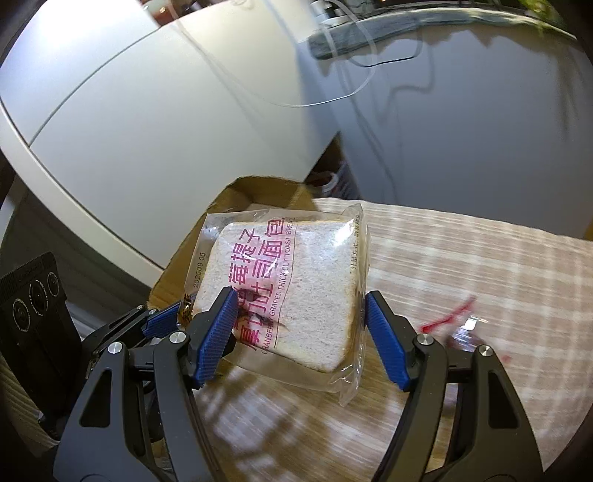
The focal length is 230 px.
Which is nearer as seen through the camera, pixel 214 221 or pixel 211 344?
pixel 211 344

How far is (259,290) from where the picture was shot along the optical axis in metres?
0.117

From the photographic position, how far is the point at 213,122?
379 mm

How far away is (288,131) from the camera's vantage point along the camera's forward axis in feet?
1.730

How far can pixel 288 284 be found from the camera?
112 mm

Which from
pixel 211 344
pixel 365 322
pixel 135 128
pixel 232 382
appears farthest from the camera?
pixel 135 128

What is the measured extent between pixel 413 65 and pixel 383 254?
0.472 meters

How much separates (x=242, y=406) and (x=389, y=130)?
2.313 feet

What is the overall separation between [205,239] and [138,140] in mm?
288

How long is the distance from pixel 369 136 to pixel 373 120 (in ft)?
0.208

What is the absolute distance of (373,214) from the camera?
0.267 meters

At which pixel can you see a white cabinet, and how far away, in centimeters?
(148, 129), 28.9 centimeters

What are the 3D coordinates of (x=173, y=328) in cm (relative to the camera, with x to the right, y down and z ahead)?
(-9.0, 6.8, 13.8)

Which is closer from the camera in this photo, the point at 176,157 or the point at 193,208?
the point at 176,157

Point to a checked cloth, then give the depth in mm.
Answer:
(481, 267), 165 mm

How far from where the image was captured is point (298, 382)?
10.3 cm

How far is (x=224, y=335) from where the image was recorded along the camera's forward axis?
0.291 feet

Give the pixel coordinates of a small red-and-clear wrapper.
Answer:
[455,319]

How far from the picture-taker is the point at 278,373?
0.105 m

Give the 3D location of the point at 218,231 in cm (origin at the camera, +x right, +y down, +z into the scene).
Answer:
(-5.2, -0.2, 14.3)
